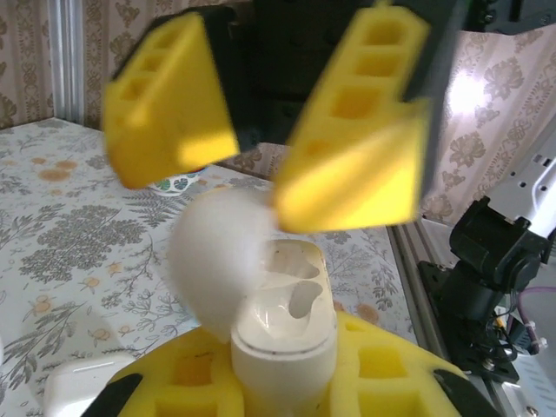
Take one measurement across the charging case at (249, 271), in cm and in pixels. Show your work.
Real span ≈ 4.5 cm
Opposite edges: (203, 195), (323, 394)
Span in the image = sqrt((323 - 203)^2 + (394 - 195)^2) = 232 px
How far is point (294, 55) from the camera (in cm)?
13.4
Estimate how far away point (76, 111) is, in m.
0.73
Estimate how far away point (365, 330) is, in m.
0.07
